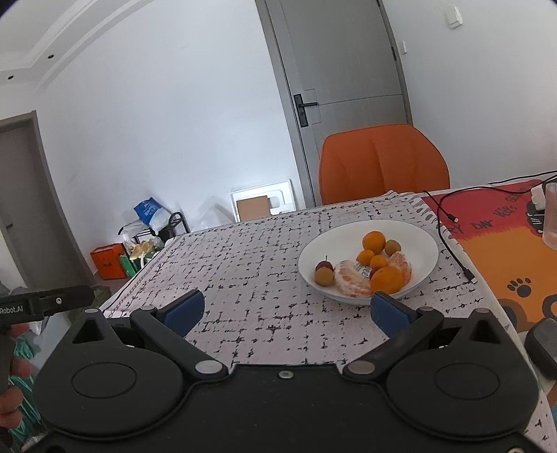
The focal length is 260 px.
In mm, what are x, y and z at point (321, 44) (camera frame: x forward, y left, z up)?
(1428, -236, 1256)

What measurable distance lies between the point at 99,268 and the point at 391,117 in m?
3.040

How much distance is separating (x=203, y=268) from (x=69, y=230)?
258.3 centimetres

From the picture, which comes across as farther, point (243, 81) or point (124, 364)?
point (243, 81)

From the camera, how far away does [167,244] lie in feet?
2.357

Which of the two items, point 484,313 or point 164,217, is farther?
point 164,217

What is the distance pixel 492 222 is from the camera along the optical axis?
401 millimetres

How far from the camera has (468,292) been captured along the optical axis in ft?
0.882

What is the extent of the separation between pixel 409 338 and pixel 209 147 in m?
1.962

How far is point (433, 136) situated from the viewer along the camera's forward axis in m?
1.317

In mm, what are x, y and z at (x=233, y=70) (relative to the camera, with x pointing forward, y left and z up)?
(1560, 375, 1121)

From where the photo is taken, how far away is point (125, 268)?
211.6 centimetres

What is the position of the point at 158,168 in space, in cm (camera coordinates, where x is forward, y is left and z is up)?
(191.4, 105.2, 50.7)

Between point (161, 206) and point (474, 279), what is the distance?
218.4 centimetres

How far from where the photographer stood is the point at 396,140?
33.07 inches

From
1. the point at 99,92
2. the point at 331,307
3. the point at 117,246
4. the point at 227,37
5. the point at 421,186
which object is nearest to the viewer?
the point at 331,307

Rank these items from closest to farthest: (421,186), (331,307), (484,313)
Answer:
(484,313) → (331,307) → (421,186)

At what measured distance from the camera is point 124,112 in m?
1.717

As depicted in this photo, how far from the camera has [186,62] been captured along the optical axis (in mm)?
1540

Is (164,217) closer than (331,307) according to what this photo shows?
No

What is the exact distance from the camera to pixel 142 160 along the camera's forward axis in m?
1.892

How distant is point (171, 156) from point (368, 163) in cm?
160.4

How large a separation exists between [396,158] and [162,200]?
73.56 inches
